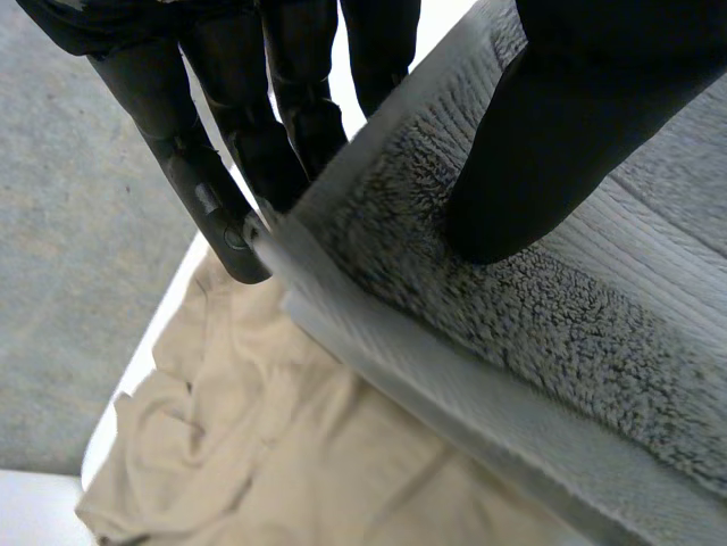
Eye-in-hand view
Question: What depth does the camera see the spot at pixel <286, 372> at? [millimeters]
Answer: About 287 mm.

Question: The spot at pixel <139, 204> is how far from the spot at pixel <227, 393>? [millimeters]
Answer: About 333 mm.

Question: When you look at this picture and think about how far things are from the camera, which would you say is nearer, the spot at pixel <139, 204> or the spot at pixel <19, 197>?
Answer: The spot at pixel <19, 197>.

